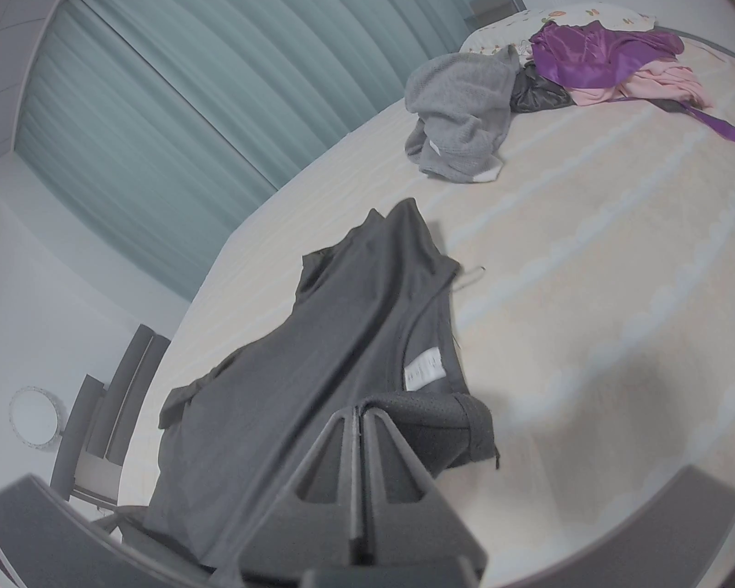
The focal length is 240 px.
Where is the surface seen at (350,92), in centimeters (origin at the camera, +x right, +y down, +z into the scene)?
(-8.1, -108.1, 103.6)

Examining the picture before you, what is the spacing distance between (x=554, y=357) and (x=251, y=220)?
126.0 centimetres

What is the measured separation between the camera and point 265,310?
360 mm

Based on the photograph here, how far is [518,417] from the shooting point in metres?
0.111

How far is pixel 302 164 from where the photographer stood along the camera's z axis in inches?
51.36

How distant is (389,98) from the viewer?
1.071 metres

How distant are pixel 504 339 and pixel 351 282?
5.85 inches

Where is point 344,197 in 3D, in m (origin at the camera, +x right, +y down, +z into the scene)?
(-0.045, -0.190, 0.446)

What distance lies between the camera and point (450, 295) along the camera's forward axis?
0.598ft

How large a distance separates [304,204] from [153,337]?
2164mm

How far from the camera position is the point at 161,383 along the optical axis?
21.60 inches

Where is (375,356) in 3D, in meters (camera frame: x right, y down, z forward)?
(0.006, 0.050, 0.185)

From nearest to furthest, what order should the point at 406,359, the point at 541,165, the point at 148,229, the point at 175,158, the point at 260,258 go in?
the point at 406,359 < the point at 541,165 < the point at 260,258 < the point at 175,158 < the point at 148,229

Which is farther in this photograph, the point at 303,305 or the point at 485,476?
the point at 303,305

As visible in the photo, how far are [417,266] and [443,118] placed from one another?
0.624 ft

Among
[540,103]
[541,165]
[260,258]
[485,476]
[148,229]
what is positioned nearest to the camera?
[485,476]

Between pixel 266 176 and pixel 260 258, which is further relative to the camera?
pixel 266 176

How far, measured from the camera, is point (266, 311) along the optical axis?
0.354 m

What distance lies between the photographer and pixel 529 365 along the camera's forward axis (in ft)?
0.403

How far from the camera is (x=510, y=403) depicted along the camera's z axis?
0.386ft

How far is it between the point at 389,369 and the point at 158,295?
2633 mm

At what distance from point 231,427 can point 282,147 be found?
1458 millimetres
